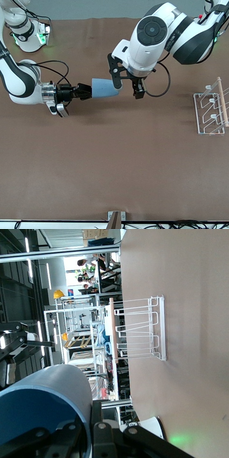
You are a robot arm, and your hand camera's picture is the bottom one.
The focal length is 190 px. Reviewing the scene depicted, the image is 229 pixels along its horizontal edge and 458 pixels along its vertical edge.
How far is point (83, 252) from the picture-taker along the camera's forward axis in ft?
4.322

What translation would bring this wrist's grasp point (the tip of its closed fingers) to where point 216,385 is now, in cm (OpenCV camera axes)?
(24.9, 3.5, 26.5)

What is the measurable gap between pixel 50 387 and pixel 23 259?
142.5 centimetres

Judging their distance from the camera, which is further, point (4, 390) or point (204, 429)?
point (204, 429)

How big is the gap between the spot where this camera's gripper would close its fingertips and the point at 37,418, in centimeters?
6.1

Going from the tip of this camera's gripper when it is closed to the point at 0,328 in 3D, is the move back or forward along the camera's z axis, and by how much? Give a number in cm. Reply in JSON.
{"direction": "forward", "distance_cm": 13.7}

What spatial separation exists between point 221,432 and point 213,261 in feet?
1.221

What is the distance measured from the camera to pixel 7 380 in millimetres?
270

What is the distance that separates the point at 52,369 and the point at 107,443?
0.290ft

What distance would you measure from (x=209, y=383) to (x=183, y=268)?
12.09 inches

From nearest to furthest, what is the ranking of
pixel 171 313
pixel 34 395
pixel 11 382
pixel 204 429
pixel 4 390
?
pixel 4 390 → pixel 34 395 → pixel 11 382 → pixel 204 429 → pixel 171 313

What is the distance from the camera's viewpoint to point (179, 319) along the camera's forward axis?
22.34 inches

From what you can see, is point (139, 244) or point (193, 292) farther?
point (139, 244)

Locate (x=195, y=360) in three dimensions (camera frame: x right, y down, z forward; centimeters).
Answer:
(21.5, 4.5, 50.3)

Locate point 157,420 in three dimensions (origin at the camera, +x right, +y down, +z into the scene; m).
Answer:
(0.196, 0.359, 0.862)

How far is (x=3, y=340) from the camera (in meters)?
0.303

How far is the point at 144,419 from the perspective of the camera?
1173 millimetres

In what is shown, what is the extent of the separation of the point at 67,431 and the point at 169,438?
0.767 m

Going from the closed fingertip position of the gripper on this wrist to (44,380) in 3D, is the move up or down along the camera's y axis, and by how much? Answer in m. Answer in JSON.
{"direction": "up", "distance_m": 0.034}

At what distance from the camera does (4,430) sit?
145 millimetres

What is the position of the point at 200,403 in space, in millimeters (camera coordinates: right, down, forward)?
(227, 160, 499)

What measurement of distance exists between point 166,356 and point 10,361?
55.1 cm

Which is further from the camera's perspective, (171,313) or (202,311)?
(171,313)

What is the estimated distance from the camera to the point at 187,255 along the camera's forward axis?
1.591 ft

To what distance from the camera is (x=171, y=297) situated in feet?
1.993

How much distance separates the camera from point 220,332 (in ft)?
1.292

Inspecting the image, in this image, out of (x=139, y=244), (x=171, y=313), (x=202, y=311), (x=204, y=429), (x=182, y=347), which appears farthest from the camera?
(x=139, y=244)
